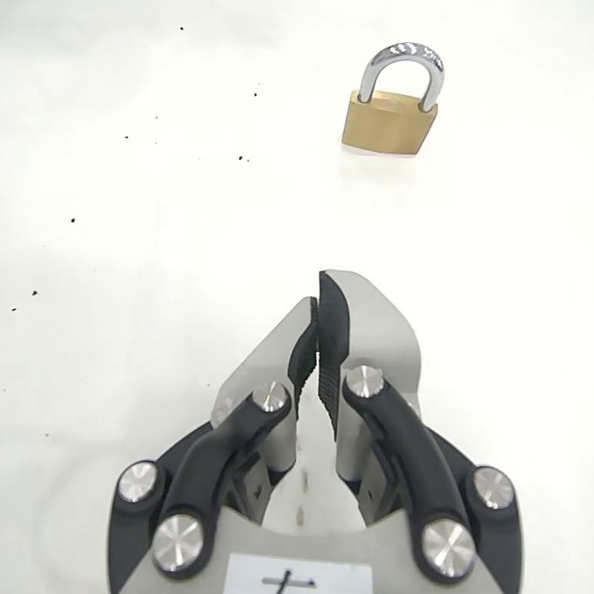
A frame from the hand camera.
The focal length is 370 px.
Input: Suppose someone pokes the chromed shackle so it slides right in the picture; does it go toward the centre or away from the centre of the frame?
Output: away from the centre
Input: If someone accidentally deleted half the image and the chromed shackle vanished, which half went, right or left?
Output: right
